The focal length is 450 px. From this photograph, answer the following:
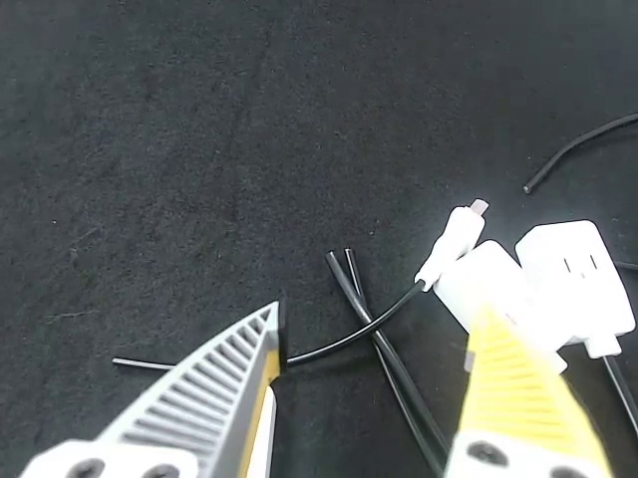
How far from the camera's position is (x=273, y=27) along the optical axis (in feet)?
0.908

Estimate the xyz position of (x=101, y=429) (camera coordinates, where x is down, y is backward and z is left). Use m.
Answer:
(0.070, -0.164, 0.075)

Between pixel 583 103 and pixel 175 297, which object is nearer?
pixel 175 297

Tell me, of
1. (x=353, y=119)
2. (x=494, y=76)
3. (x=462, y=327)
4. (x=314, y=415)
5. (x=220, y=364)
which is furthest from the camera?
(x=494, y=76)

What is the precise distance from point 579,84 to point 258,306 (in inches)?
9.21

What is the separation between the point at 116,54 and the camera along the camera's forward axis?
0.838ft

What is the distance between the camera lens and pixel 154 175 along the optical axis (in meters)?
0.218

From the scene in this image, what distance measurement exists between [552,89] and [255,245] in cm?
20.1

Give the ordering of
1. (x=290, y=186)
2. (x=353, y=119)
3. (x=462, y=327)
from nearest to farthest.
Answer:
1. (x=462, y=327)
2. (x=290, y=186)
3. (x=353, y=119)

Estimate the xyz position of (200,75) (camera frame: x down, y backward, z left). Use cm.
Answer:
(-8.8, -25.2, 6.0)

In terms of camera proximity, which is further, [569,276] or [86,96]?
[86,96]

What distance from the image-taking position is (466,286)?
18.1cm

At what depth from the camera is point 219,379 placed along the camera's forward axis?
0.301ft

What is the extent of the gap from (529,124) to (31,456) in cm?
27.6

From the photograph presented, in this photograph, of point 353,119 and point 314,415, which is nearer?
point 314,415

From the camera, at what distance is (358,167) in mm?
229

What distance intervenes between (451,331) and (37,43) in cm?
26.7

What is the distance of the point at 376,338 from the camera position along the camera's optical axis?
183 millimetres

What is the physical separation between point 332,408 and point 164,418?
0.102m

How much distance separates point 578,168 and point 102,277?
240 mm

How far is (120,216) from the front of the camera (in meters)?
0.206

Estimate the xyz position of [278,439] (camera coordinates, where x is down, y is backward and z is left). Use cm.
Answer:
(7.5, -16.6, 1.1)

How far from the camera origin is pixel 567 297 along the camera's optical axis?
0.183m
